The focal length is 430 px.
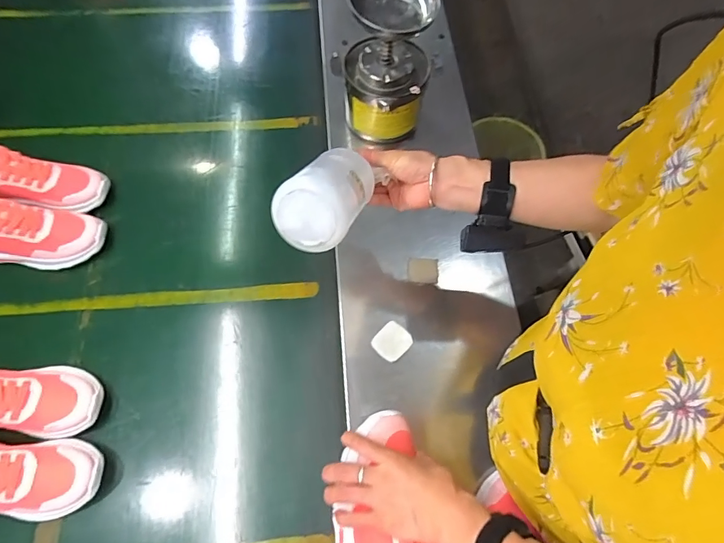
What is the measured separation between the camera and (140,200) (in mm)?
813

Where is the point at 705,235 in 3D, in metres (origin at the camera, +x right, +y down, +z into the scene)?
(0.192, -0.020, 0.241)

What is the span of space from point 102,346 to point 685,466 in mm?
707

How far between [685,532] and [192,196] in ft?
2.668

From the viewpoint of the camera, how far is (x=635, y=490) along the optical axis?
24.1 cm

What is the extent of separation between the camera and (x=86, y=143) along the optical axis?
0.846 metres

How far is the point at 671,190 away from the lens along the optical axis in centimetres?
28.1

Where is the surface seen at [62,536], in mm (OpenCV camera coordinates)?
(-380, 336, 549)

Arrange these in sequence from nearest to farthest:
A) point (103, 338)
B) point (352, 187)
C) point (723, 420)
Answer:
1. point (723, 420)
2. point (352, 187)
3. point (103, 338)

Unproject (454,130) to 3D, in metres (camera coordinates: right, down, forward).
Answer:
(0.178, -0.273, 0.834)

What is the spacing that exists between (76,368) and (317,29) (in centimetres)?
93.9

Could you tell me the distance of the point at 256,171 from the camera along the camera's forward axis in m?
0.792

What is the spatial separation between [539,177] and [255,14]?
2.785 ft

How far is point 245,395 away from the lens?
0.622 meters

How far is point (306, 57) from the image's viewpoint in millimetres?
1107

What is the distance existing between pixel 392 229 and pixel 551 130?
5.192 feet

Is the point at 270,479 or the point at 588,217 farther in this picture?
the point at 270,479

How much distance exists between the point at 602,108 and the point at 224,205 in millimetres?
1893

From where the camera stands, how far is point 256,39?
1006mm

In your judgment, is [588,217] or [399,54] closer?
[588,217]

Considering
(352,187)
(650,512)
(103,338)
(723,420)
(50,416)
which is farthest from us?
(103,338)

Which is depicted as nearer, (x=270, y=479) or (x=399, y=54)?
(x=270, y=479)

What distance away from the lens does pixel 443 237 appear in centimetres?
72.6
